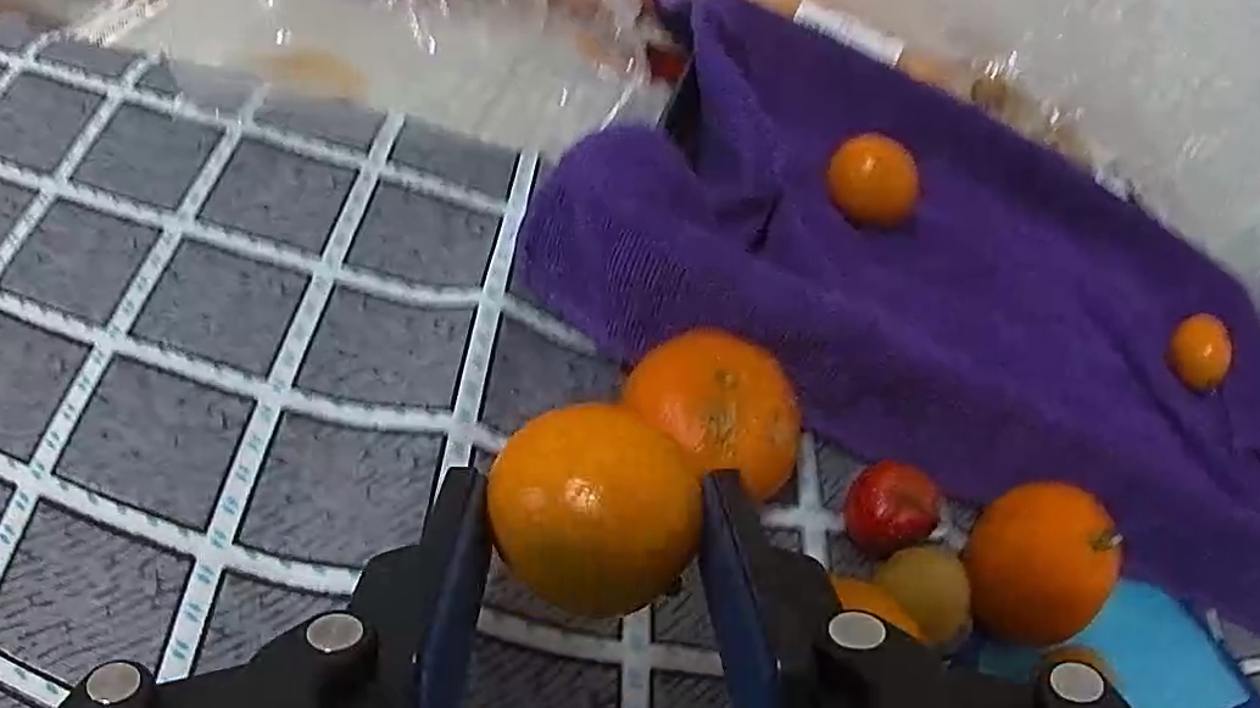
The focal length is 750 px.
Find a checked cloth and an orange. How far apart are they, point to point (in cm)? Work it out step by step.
Checked cloth: at (57, 332), depth: about 14.0 cm
Orange: at (596, 508), depth: about 10.2 cm
Gap in the image plane: about 12.5 cm
Depth gap = 14.0 - 10.2 = 3.8 cm
Total distance = sqrt(gap in the image plane^2 + depth gap^2) = sqrt(12.5^2 + 3.8^2) = 13.1 cm
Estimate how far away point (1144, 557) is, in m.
0.170
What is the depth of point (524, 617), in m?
0.131
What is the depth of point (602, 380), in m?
0.179
